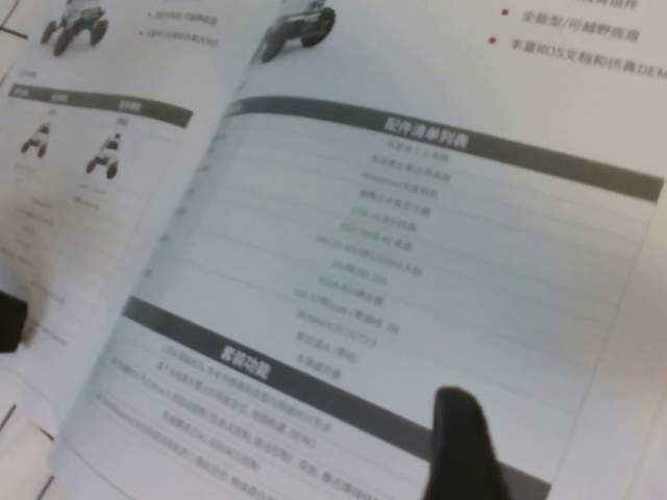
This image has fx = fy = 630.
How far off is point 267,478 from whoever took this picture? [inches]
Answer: 7.2 in.
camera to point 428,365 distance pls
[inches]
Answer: 7.0 in.
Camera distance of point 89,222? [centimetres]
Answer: 29.9 cm.
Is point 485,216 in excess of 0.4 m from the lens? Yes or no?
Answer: No.
